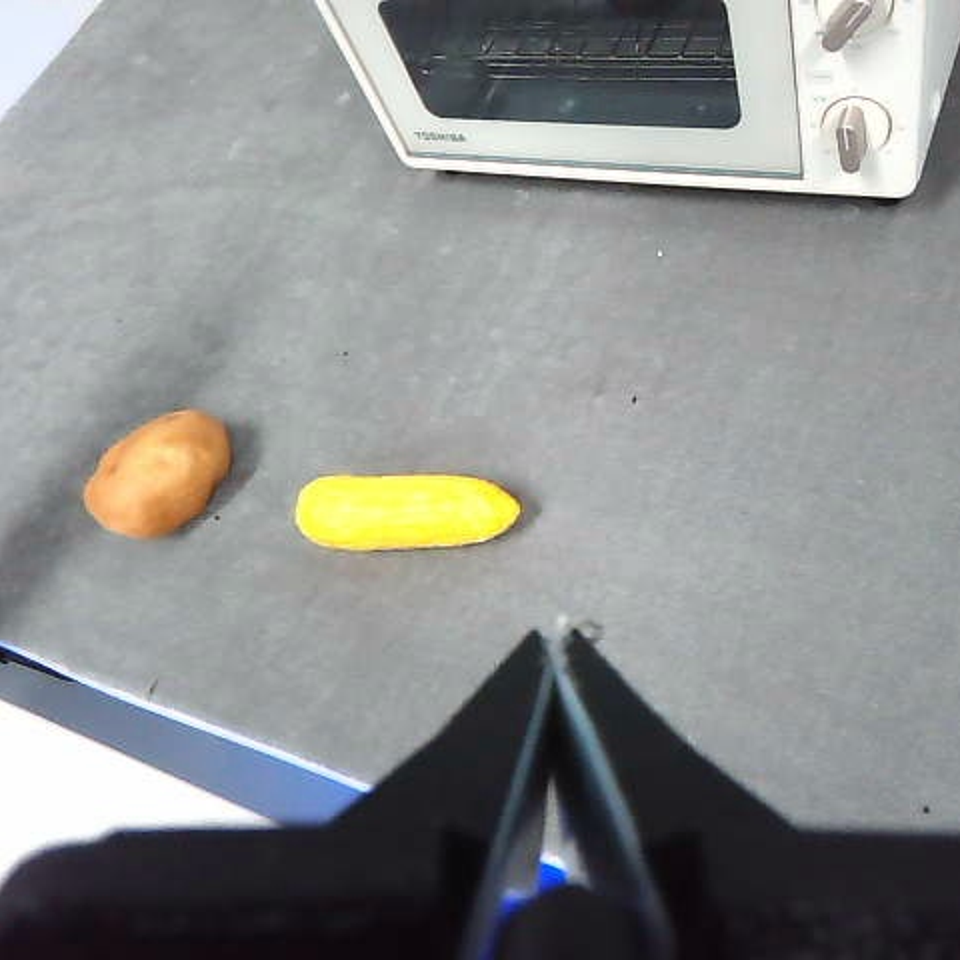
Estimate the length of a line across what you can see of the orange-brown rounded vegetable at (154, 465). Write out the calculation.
Actual size ~ 6.4 cm
Edge pixels: (132, 432), (190, 518)
Apparent size = sqrt((190 - 132)**2 + (518 - 432)**2) = 104 px
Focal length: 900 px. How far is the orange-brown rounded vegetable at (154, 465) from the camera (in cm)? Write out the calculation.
Depth = focal length * actual size / apparent size = 900 * 6.4 / 104 = 55.4 cm
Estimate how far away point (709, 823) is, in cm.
8.0
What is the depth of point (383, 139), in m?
0.74
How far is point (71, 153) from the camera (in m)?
0.86
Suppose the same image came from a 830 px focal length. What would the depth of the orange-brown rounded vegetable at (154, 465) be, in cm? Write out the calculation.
Depth = focal length * actual size / apparent size = 830 * 6.4 / 104 = 51.1 cm
